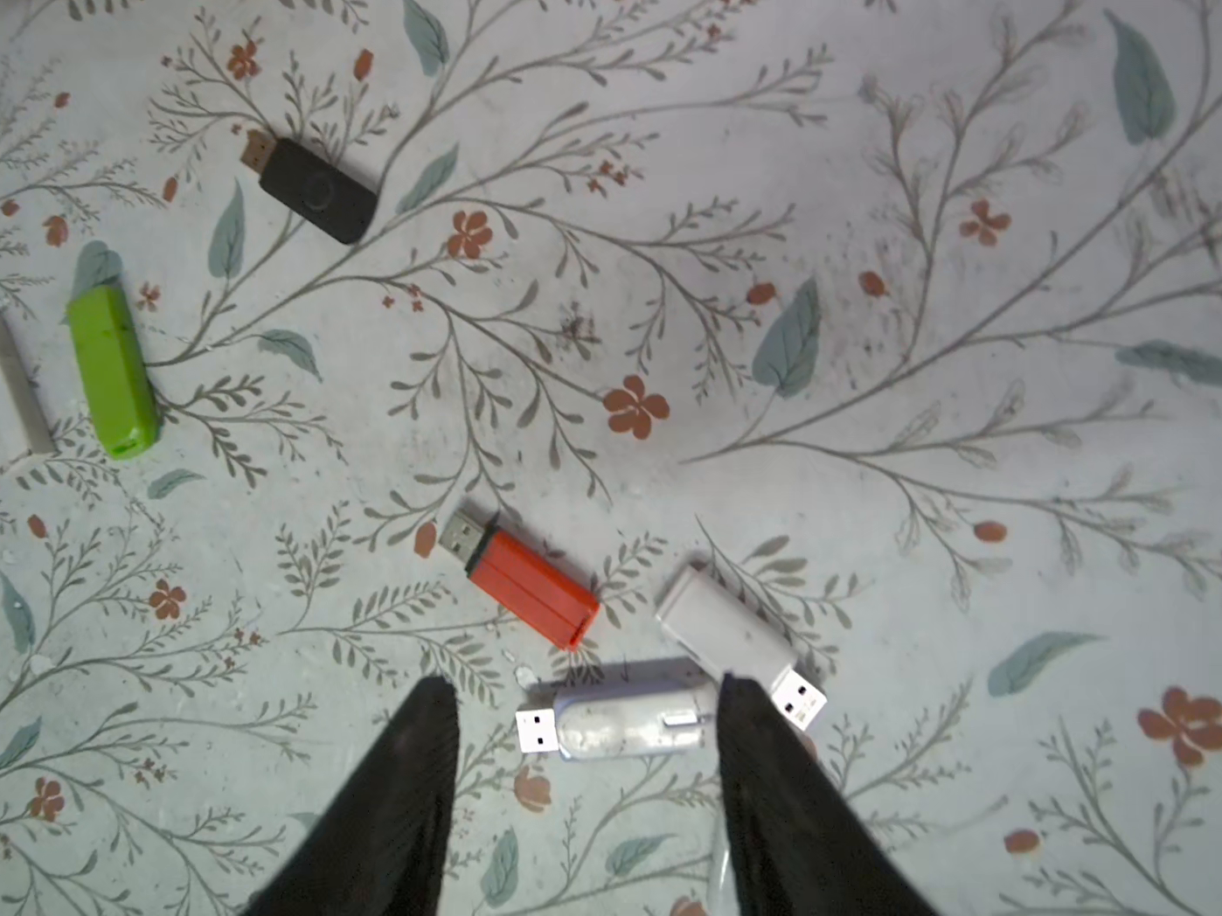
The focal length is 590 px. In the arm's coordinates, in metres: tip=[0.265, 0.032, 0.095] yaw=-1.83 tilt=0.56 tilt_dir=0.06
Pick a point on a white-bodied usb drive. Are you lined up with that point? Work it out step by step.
White-bodied usb drive: pixel (726, 632)
Where the gripper would land: (645, 578)
Gap right in the picture: about 0.025 m
Gap up in the picture: about -0.011 m
Picture right, in the arm's axes = (cos(yaw), sin(yaw)) = (cos(-1.83), sin(-1.83)) = (-0.256, -0.967)
Picture up, in the arm's axes = (-sin(yaw), cos(yaw)) = (0.967, -0.256)
Move = gap right * picture right + gap up * picture up = 0.025 * (-0.256, -0.967) + (-0.011) * (0.967, -0.256) = (-0.017, -0.021) m
Target = tip + move = (0.265, 0.032) + (-0.017, -0.021) = (0.248, 0.011) m
Length of the move = sqrt((-0.017)^2 + (-0.021)^2) = 0.027 m
Lined up (within 0.02 m)? 0.027 >= 0.02, so no
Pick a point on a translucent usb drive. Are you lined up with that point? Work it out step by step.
Translucent usb drive: pixel (619, 721)
Where the gripper would land: (645, 578)
Gap right in the picture: about -0.006 m
Gap up in the picture: about -0.036 m
Picture right, in the arm's axes = (cos(yaw), sin(yaw)) = (cos(-1.83), sin(-1.83)) = (-0.256, -0.967)
Picture up, in the arm's axes = (-sin(yaw), cos(yaw)) = (0.967, -0.256)
Move = gap right * picture right + gap up * picture up = -0.006 * (-0.256, -0.967) + (-0.036) * (0.967, -0.256) = (-0.033, 0.015) m
Target = tip + move = (0.265, 0.032) + (-0.033, 0.015) = (0.232, 0.047) m
Length of the move = sqrt((-0.033)^2 + 0.015^2) = 0.036 m
Lined up (within 0.02 m)? 0.036 >= 0.02, so no
